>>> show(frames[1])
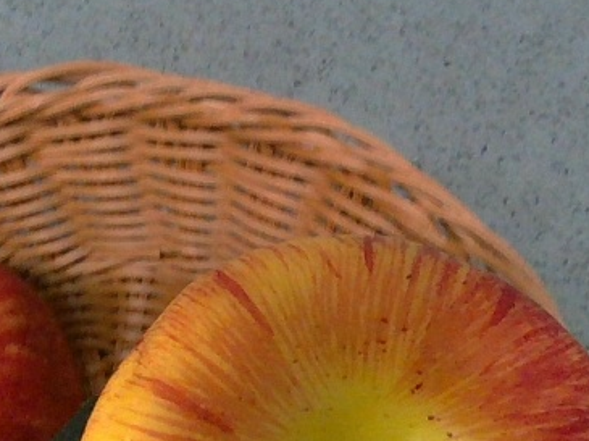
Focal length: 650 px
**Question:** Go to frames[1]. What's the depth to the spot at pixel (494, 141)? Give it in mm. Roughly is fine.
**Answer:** 251

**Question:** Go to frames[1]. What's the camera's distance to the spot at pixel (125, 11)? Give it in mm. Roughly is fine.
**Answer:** 276

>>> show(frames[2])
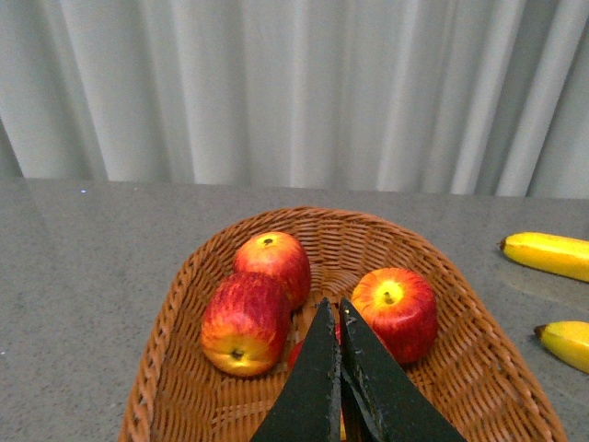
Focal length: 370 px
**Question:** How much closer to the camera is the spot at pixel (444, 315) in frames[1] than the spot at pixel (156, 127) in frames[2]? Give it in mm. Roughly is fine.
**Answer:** 532

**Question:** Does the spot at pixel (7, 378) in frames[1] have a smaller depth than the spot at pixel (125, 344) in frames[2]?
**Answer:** yes

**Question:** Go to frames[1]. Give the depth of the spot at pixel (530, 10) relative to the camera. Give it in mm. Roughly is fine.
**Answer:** 290

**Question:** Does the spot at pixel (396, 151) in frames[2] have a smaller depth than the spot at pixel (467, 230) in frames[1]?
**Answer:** no

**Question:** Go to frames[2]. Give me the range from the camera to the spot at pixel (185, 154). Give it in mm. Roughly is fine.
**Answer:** 611

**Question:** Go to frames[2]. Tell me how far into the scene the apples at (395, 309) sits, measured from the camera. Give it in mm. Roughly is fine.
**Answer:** 257

